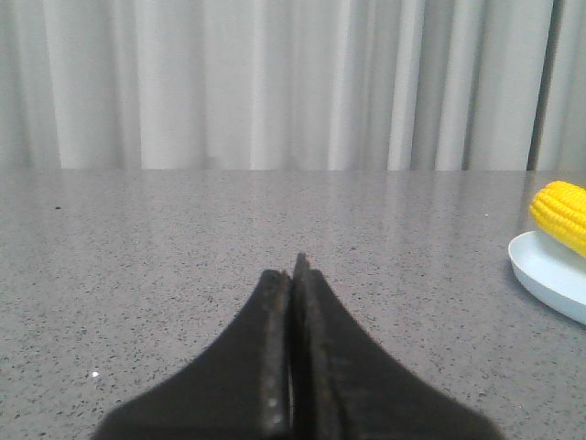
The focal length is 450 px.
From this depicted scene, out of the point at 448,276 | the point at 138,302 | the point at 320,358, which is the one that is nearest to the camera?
the point at 320,358

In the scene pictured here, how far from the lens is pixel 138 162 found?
75.6 centimetres

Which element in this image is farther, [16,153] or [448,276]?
[16,153]

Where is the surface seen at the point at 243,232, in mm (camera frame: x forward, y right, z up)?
(475, -54, -35)

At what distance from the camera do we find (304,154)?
2.517 ft

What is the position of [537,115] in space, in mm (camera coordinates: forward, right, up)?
(772, 415, 144)

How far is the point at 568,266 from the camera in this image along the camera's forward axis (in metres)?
0.398

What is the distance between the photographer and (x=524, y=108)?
75.4 centimetres

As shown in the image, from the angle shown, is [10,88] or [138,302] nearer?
[138,302]

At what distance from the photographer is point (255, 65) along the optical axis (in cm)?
70.5

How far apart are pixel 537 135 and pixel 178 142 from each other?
2.011ft

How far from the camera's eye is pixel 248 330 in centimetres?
8.6

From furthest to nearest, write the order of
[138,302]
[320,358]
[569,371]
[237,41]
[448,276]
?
[237,41], [448,276], [138,302], [569,371], [320,358]

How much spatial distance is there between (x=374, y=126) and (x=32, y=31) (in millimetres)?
553

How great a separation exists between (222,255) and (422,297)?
7.14 inches

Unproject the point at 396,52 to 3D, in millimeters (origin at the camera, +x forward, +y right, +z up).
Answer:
(723, 164, 235)

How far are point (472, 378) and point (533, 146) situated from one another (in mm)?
644

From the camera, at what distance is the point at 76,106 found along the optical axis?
2.340 ft

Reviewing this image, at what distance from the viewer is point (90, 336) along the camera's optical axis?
295mm

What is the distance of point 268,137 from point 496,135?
1.289ft

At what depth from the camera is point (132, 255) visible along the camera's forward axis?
0.417 meters

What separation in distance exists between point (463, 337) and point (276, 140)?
0.509 metres

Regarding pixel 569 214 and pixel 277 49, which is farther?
pixel 277 49
